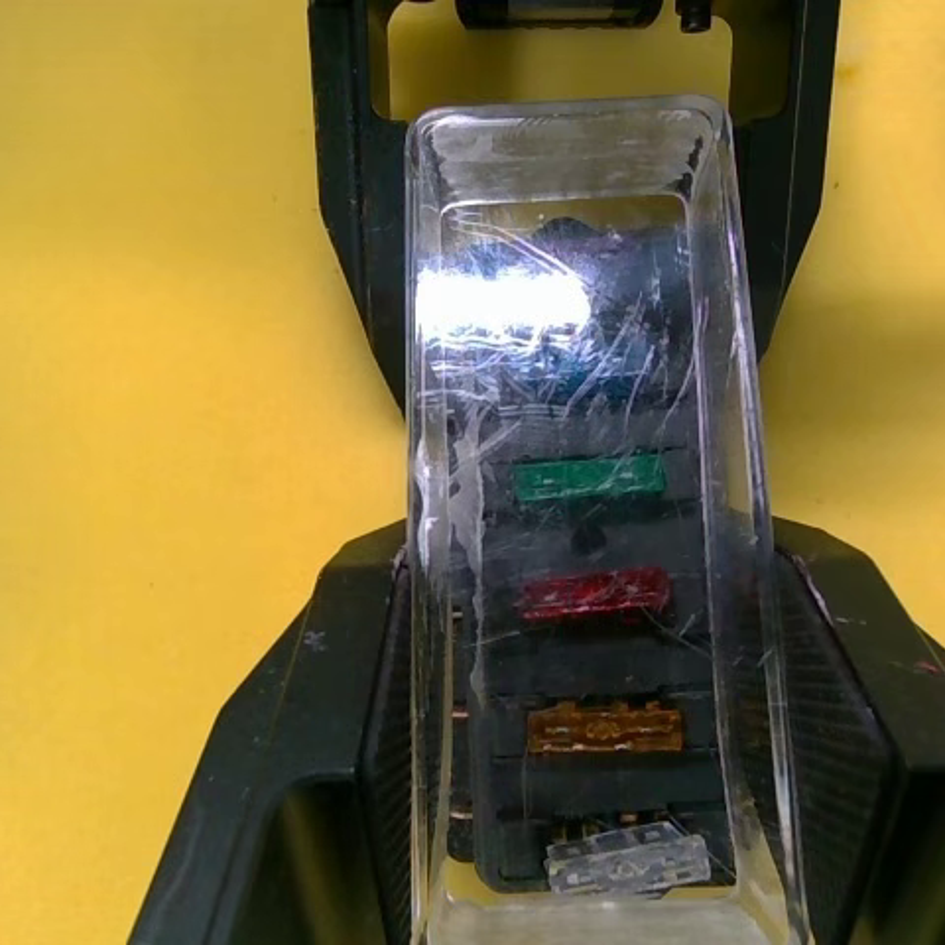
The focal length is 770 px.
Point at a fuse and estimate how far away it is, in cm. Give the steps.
Position in the image: (619, 473)
Endpoints: (515, 483), (664, 472)
Apparent size = √((664 − 515)² + (483 − 472)²) = 149 px
Real size ≈ 1.9 cm
Depth = focal length × real size ÷ apparent size = 770 × 1.9 ÷ 149 = 9.8 cm
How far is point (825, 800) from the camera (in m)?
0.07
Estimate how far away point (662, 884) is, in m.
0.08
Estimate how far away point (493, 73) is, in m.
0.14
